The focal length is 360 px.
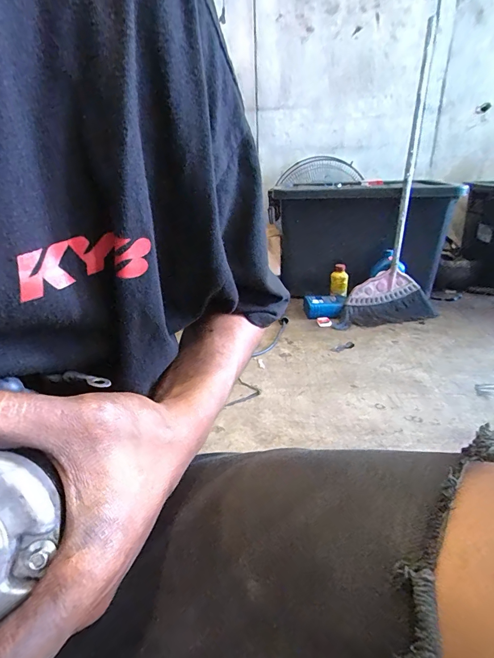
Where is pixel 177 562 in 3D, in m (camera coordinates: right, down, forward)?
(-0.034, 0.115, 0.176)

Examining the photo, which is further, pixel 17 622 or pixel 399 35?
pixel 399 35

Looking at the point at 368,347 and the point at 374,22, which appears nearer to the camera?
the point at 368,347

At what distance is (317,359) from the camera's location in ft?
3.435

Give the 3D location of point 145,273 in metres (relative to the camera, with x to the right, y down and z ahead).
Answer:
(-0.054, -0.029, 0.190)

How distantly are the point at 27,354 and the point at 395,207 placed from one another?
1.387 meters

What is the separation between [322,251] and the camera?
1617 mm

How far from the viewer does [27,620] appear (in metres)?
0.112

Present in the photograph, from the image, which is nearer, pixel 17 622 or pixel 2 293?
pixel 17 622

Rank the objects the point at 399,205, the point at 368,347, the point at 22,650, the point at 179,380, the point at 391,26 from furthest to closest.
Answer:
the point at 391,26 → the point at 399,205 → the point at 368,347 → the point at 179,380 → the point at 22,650

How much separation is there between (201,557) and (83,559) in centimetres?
6.5

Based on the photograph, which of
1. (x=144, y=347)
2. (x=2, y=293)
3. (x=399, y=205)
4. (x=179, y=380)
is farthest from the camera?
(x=399, y=205)

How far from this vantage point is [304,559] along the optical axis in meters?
0.146

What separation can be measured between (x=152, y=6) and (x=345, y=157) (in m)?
1.911

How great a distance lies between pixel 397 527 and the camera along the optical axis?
0.133m

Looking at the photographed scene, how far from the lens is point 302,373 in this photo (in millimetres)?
970

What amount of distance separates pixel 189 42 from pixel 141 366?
0.563 ft

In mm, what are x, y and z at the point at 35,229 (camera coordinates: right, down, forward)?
(-95, -45, 161)

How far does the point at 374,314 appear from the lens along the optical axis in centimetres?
126.4

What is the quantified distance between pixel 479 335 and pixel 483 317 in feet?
0.465

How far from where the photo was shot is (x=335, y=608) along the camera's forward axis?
0.427ft

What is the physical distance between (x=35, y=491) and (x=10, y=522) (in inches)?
0.43

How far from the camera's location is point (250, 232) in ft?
0.881
